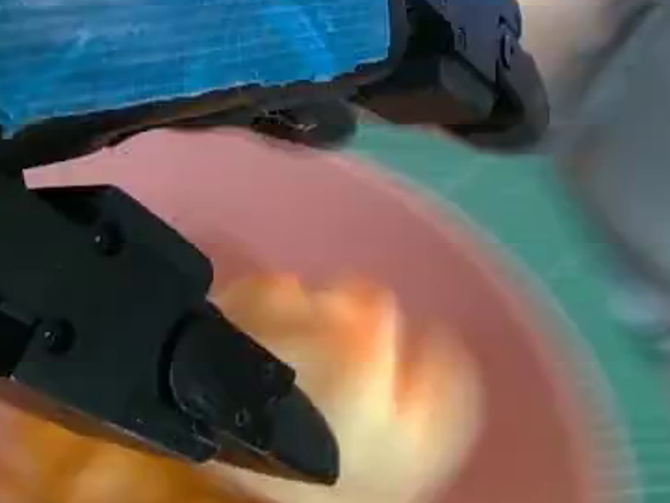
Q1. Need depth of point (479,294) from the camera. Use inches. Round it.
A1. Approximately 10 in

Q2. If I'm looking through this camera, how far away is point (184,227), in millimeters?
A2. Approximately 254 mm

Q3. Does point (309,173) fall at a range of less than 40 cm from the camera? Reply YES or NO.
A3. YES

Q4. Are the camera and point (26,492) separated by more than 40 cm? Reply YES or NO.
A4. NO

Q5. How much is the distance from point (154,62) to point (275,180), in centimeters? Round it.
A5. Approximately 20 cm

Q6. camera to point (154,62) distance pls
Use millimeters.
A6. Approximately 61 mm

